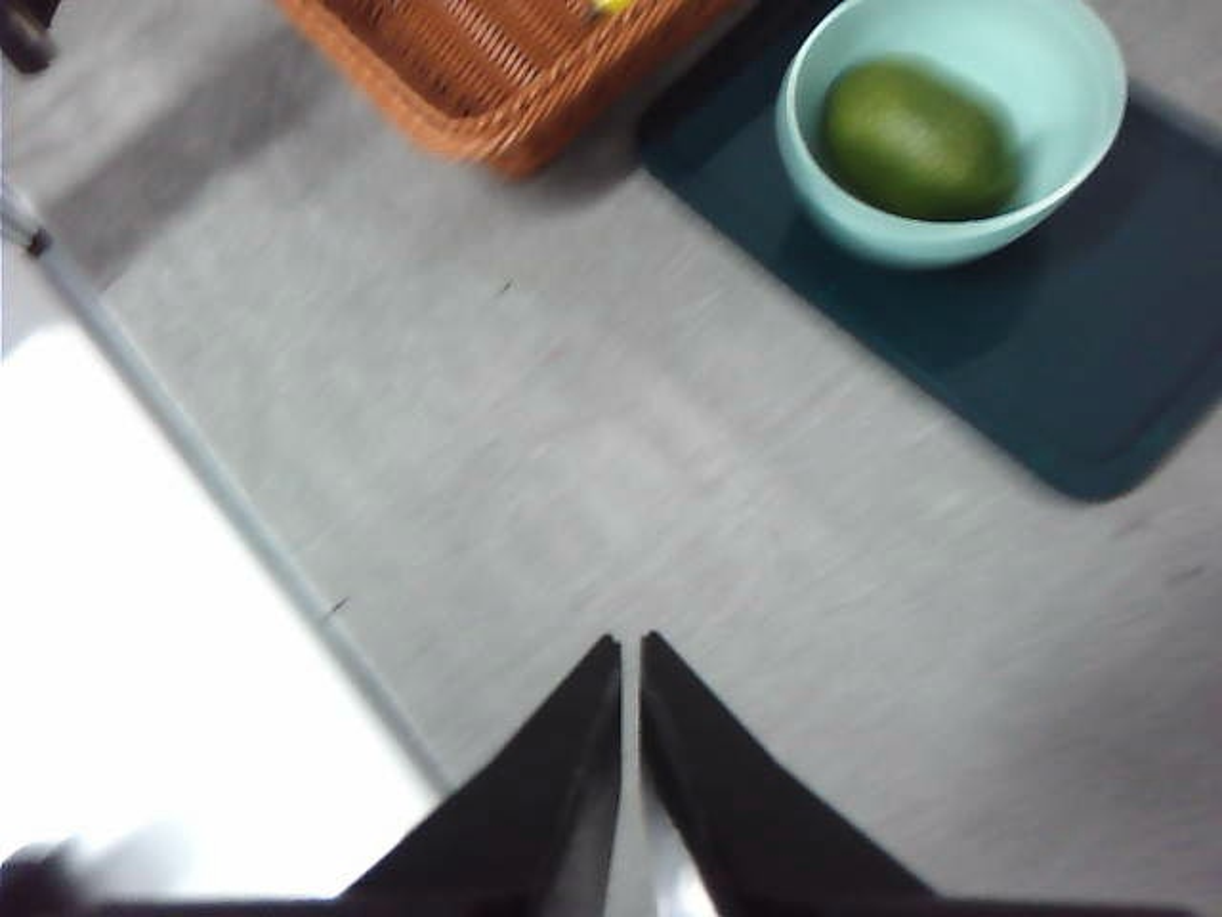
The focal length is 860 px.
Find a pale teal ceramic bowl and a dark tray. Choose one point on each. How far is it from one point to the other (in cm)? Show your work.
Pale teal ceramic bowl: at (1041, 58), depth ≈ 34.6 cm
Dark tray: at (1072, 344), depth ≈ 34.2 cm
Offset across the image ≈ 11.6 cm
Depth offset = 34.6 - 34.2 = 0.4 cm
Total distance = √(offset across the image² + depth offset²) = √(11.6² + 0.4²) = 11.6 cm
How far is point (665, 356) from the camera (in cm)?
37.6
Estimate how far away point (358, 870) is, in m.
0.326
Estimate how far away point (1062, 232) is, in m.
0.359
